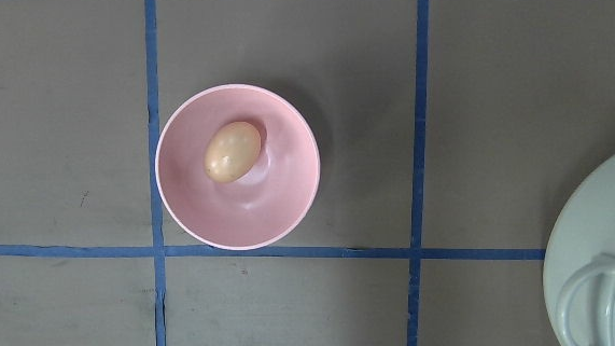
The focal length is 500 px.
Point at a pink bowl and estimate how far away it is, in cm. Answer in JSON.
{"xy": [270, 208], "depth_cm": 44.3}
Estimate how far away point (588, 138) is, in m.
0.43
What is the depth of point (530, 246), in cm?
44.8
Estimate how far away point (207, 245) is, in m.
0.47
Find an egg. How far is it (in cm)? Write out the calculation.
Position in the image: (233, 151)
Edge pixels: (208, 176), (255, 128)
Size in the image = sqrt((255 - 208)^2 + (176 - 128)^2) = 67 px
Actual size ≈ 5.8 cm
Depth = focal length * actual size / size in the image = 500 * 5.8 / 67 = 43.3 cm
